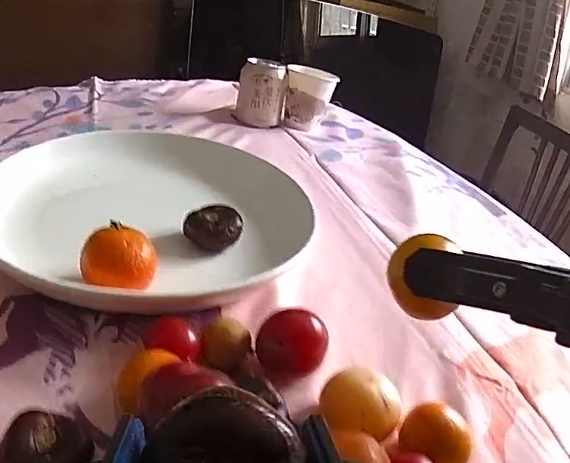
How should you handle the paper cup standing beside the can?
Grip it gently around the side so that its thin wall doesn't crumple, and keep it upright in case there's something in it.
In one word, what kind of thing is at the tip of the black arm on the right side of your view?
Fruit
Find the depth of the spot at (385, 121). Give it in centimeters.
roughly 165.3cm
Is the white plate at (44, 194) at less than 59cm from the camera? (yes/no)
yes
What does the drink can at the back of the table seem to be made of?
It seems to be made of thin metal, probably aluminium.
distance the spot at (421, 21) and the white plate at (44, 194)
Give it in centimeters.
roughly 169.4cm
